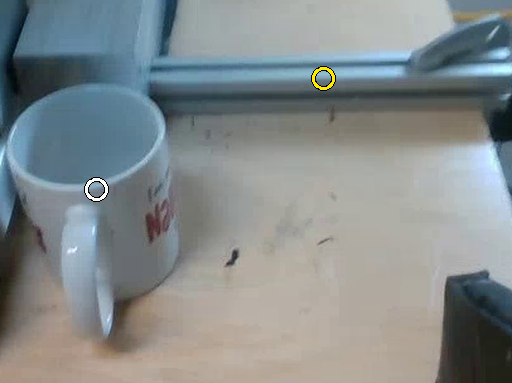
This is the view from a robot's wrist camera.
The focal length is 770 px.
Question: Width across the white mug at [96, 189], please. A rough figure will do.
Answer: About 7 centimeters.

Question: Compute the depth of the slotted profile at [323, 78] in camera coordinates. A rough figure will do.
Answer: About 52 centimeters.

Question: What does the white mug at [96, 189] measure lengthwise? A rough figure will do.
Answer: About 12 centimeters.

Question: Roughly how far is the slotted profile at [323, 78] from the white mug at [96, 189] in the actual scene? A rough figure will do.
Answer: About 22 centimeters.

